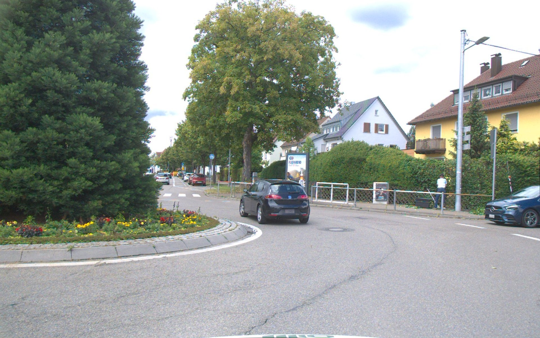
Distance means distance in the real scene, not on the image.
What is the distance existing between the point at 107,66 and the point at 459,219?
1443 centimetres

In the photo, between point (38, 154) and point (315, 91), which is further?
point (315, 91)

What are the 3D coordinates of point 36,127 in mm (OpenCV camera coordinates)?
(-5763, -888, 11020)

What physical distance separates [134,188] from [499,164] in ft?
58.6

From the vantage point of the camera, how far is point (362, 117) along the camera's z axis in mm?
62930

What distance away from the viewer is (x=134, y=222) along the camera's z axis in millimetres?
11150

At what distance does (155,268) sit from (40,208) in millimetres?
4618

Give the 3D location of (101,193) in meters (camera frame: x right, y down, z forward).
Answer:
(-4.31, 0.65, 11.29)

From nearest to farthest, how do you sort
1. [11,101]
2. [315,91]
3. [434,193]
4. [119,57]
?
1. [11,101]
2. [119,57]
3. [434,193]
4. [315,91]

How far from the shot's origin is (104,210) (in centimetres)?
1127

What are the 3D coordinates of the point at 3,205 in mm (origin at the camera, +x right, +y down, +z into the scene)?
(-6441, 882, 10786)

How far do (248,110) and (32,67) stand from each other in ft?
68.6

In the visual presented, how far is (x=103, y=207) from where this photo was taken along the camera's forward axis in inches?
439

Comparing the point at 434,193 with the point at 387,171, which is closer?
the point at 434,193

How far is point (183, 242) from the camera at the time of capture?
373 inches

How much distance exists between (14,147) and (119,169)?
2321mm

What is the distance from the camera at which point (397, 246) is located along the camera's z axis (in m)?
10.7

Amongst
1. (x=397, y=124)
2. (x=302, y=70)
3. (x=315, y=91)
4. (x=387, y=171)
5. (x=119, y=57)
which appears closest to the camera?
(x=119, y=57)

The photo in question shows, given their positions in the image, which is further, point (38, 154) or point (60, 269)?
point (38, 154)

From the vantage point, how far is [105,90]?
1132 cm

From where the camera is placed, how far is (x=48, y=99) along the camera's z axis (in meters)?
11.0

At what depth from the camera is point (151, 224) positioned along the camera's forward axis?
10983 millimetres

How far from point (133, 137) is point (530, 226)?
539 inches
